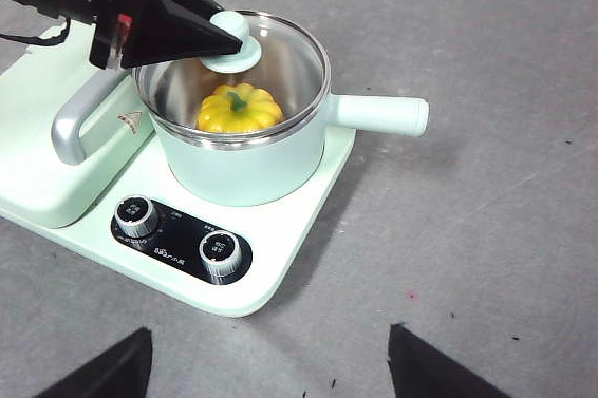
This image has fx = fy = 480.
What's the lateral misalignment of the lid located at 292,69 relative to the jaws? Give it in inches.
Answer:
0.8 inches to the right
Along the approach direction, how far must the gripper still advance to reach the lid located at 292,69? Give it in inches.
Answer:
13.5 inches
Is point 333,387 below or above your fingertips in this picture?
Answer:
below
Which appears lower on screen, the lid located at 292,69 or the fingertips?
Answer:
the fingertips
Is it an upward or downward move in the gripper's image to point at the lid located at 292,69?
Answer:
up
